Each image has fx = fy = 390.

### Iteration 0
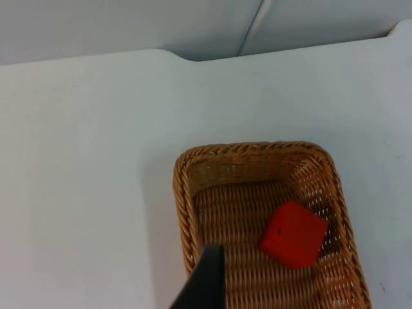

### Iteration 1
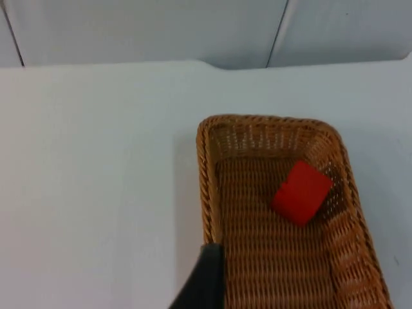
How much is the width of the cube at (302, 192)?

4.8 centimetres

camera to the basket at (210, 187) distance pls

43.9 centimetres

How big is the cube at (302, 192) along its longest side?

7.0 centimetres

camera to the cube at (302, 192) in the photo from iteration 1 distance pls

44.8 centimetres

